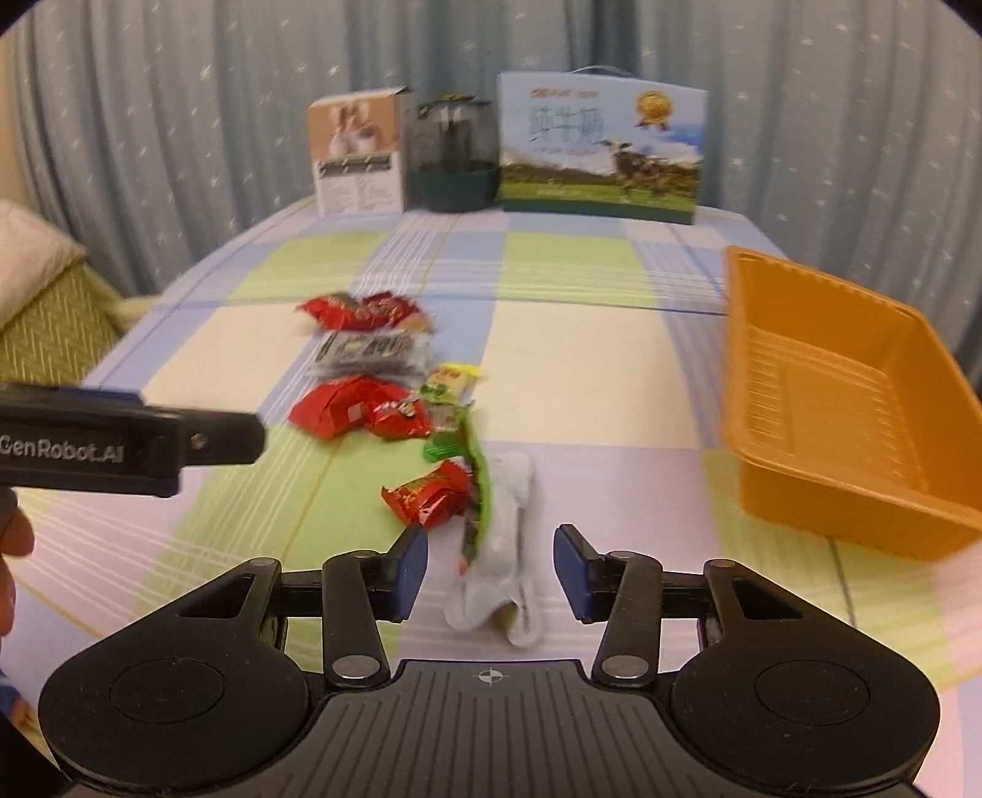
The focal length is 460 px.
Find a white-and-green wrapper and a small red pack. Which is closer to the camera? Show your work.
White-and-green wrapper: pixel (501, 541), depth ≈ 18.4 cm
Small red pack: pixel (429, 498), depth ≈ 21.3 cm
Compare the depths: 18.4 < 21.3
Answer: white-and-green wrapper
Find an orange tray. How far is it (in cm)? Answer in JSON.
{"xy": [846, 423], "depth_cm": 26.6}
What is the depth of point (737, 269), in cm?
30.0
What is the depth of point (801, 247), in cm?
71.0
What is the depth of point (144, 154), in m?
0.728
